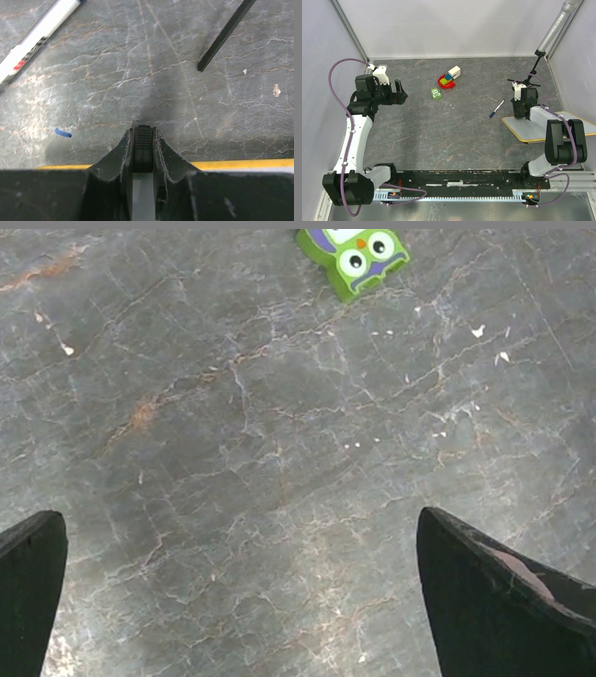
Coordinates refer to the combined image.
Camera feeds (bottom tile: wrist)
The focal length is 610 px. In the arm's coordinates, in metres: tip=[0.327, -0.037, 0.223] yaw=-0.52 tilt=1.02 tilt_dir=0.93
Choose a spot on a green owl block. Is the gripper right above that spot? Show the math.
Green owl block: pixel (352, 236)
Spot straight below the gripper: (173, 525)
Error right in the image ≈ 0.108 m
Error up in the image ≈ 0.176 m
Image right, in the arm's axes = (cos(yaw), sin(yaw)) = (cos(-0.52), sin(-0.52)) = (0.868, -0.497)
Image up, in the arm's axes = (-sin(yaw), cos(yaw)) = (0.497, 0.868)
Move = error right × image right + error up × image up = 0.108 × (0.868, -0.497) + 0.176 × (0.497, 0.868) = (0.181, 0.099) m
Target = tip + move = (0.327, -0.037) + (0.181, 0.099) = (0.508, 0.062) m
Length of the move = √(0.181² + 0.099²) = 0.206 m
Lined up (within 0.02 m)? 0.206 ≥ 0.02, so no
